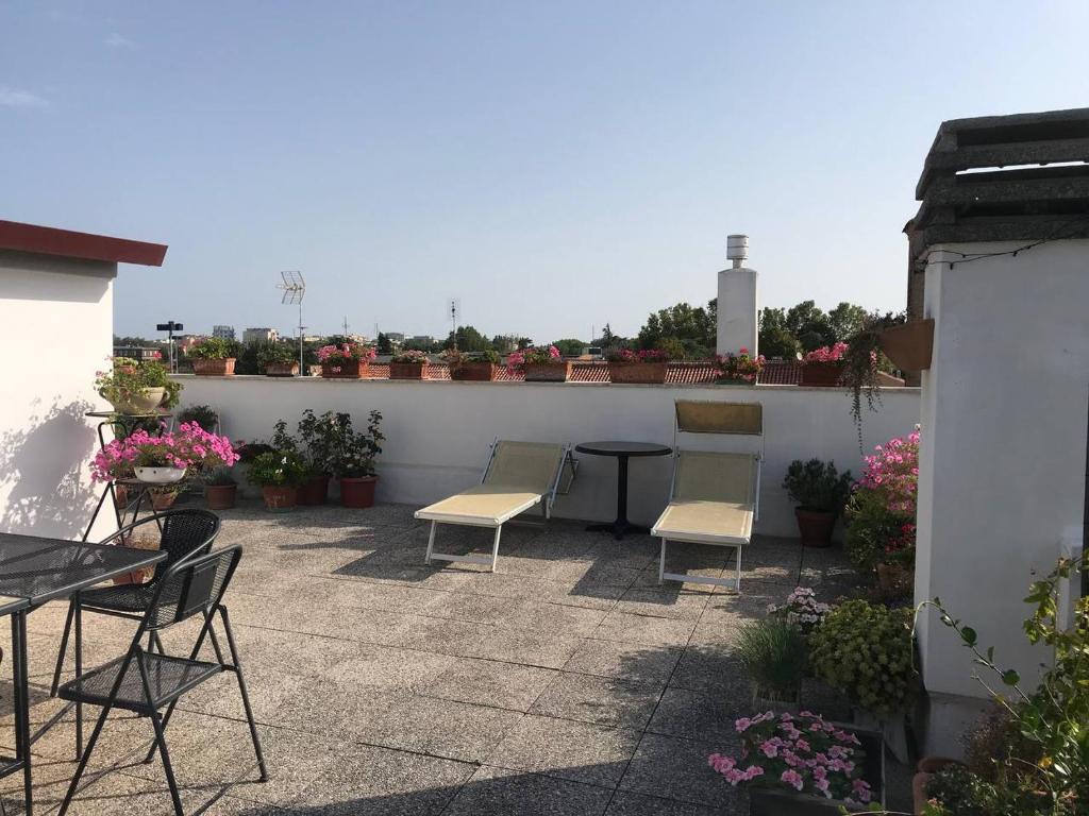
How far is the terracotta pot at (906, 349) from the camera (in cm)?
320.5
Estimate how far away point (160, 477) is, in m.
5.465
